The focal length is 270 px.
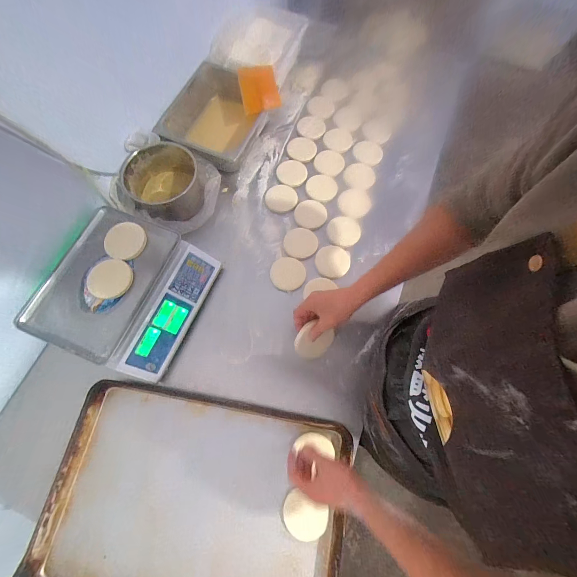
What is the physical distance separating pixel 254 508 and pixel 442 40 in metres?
1.270

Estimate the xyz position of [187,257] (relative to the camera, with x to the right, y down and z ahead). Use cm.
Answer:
(-25.0, -7.6, 66.3)

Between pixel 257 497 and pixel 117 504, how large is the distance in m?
0.296

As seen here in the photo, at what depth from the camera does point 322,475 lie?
0.461m

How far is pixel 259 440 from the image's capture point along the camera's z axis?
639 millimetres

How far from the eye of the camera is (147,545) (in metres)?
0.556

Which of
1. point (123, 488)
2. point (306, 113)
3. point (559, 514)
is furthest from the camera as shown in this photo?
point (306, 113)

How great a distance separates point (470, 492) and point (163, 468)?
2.011 ft

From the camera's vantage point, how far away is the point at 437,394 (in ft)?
0.965

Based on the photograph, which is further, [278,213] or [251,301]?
[278,213]

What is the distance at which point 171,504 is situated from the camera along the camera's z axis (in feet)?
1.924

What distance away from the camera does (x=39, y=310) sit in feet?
1.935

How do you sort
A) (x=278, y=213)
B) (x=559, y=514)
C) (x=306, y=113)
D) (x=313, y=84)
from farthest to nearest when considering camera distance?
(x=313, y=84)
(x=306, y=113)
(x=278, y=213)
(x=559, y=514)

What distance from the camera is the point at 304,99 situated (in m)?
0.946

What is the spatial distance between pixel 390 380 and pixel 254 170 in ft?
2.370

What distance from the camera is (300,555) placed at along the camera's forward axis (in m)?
0.562

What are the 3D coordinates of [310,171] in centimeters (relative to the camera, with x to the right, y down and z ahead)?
(7.0, -36.5, 84.2)

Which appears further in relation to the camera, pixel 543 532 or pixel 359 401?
pixel 359 401

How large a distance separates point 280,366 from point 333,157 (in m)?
0.656

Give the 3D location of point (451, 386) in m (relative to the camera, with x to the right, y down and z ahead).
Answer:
(0.168, 0.101, 0.278)

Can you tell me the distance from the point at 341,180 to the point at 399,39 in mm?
498

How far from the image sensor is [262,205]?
0.819 meters
